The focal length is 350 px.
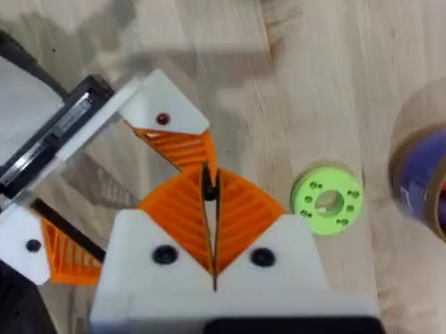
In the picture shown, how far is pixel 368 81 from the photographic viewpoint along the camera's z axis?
43.6cm

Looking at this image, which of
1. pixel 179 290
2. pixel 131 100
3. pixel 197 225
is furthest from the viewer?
pixel 131 100

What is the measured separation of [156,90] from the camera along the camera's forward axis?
0.231m

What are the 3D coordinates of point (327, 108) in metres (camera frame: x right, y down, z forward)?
(0.126, -0.072, 0.438)

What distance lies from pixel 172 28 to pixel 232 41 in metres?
0.068

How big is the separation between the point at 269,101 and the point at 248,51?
6.2 centimetres

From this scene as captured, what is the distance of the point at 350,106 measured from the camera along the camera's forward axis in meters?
0.442

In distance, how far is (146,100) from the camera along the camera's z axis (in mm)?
231

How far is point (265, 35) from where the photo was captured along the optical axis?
0.403 meters

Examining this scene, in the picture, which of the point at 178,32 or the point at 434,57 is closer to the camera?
the point at 178,32

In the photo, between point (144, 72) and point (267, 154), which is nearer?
point (144, 72)

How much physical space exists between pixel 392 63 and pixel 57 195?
43.3cm

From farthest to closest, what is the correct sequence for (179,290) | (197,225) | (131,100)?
(131,100)
(197,225)
(179,290)

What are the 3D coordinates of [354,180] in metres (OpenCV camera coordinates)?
(0.162, 0.017, 0.449)

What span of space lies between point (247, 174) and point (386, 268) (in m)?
0.253

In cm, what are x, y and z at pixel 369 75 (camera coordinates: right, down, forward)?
(17.6, -11.1, 43.4)

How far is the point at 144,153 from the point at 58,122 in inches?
8.35

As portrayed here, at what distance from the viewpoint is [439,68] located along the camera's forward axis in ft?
1.461

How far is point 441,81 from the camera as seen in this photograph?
451 millimetres

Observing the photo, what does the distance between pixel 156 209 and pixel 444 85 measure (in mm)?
436

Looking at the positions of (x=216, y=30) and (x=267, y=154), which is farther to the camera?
(x=267, y=154)

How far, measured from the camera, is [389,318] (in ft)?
1.792

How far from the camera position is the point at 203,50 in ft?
1.305
